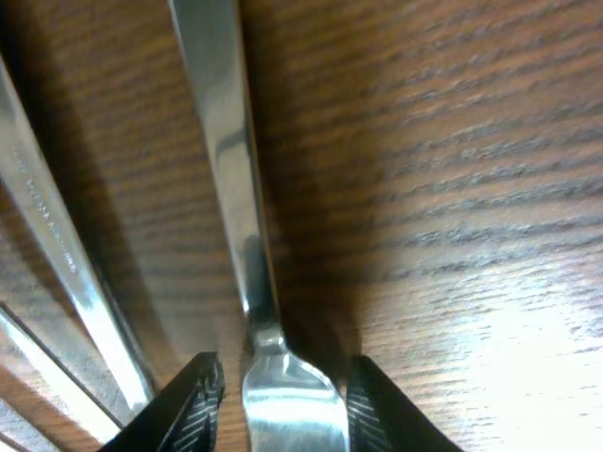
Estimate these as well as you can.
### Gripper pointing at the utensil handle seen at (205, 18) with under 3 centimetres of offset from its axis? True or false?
False.

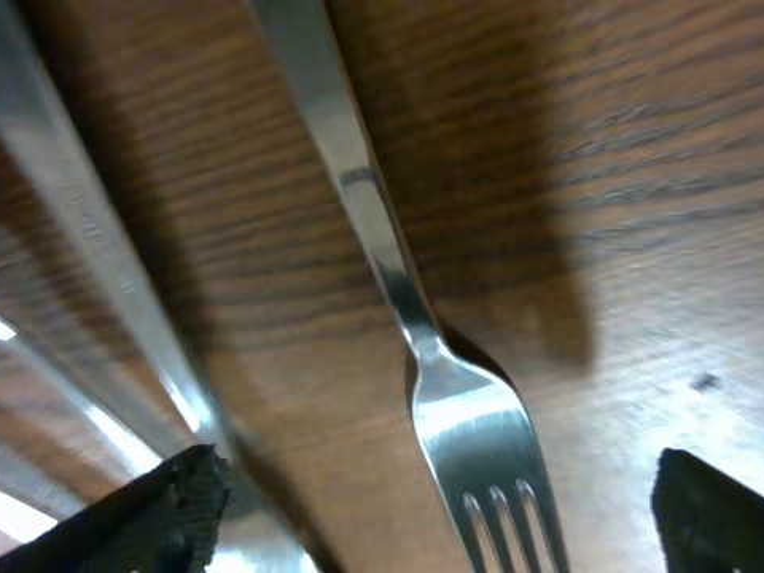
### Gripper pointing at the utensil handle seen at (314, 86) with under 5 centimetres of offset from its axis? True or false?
False.

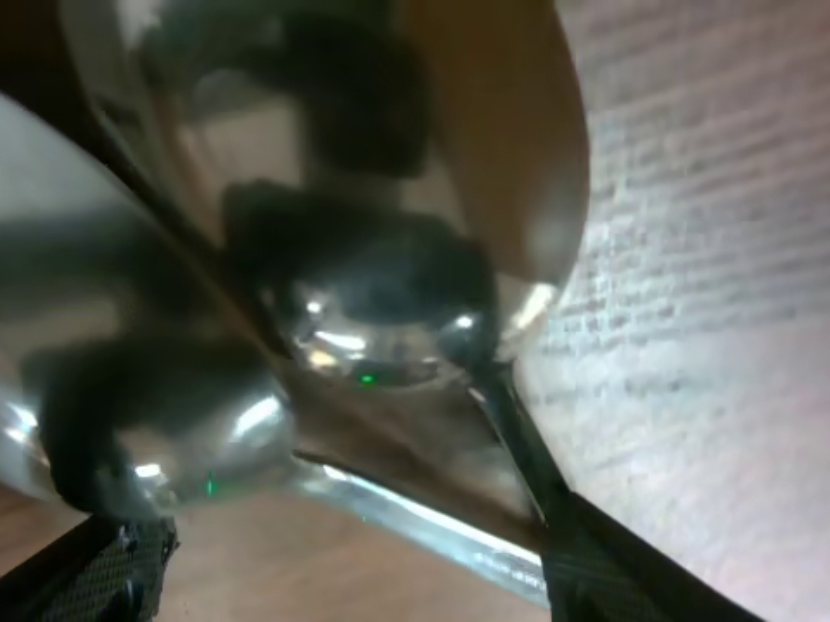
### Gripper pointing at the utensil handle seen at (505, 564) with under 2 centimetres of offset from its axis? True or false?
False.

